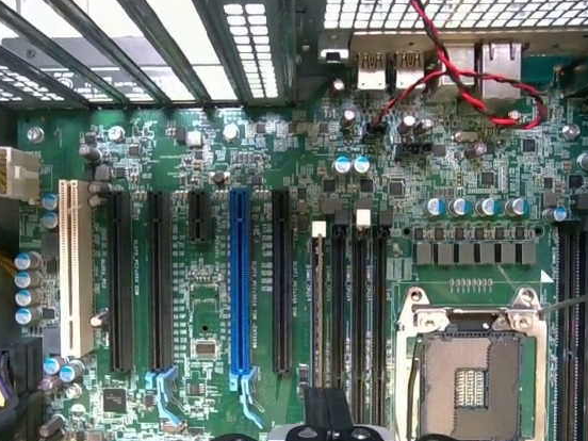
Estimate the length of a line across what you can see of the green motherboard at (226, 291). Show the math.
Real span ~ 26.4 cm
Opposite edges: (40, 299), (558, 279)
Apparent span = sqrt((558 - 40)**2 + (299 - 279)**2) = 518 px
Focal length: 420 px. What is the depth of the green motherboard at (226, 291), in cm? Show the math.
Distance from the camera = focal length * real span / apparent span = 420 * 26.4 / 518 = 21.4 cm
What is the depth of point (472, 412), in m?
0.211
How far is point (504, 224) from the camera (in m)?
0.210
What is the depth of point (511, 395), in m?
0.210
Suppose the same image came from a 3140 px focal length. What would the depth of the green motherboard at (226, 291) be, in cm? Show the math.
Distance from the camera = focal length * real span / apparent span = 3140 * 26.4 / 518 = 160.0 cm
